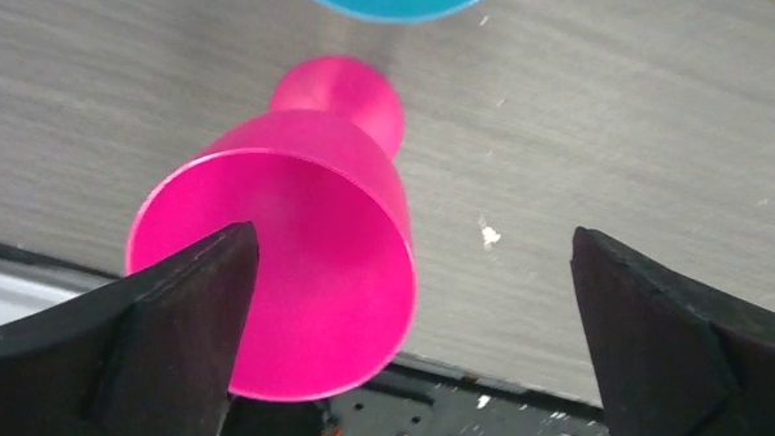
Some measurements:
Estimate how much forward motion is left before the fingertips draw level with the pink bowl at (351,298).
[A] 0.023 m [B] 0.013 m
B
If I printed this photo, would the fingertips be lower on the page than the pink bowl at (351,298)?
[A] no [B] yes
A
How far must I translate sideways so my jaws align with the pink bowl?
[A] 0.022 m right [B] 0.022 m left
B
